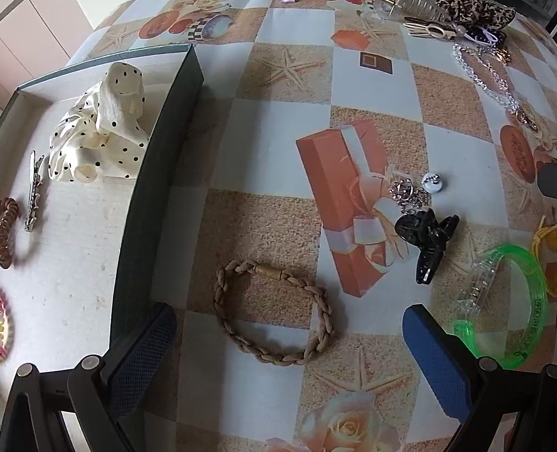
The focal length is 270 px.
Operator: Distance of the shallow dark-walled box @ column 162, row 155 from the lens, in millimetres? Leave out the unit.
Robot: 131
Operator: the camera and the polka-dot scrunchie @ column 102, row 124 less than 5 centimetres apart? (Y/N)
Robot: N
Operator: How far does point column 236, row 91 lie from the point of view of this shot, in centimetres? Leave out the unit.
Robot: 16.7
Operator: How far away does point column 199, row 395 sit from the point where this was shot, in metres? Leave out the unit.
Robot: 0.118
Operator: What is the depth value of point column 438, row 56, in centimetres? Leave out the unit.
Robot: 17.5
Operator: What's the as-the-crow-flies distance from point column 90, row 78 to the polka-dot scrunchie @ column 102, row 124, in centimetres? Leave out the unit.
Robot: 10.2
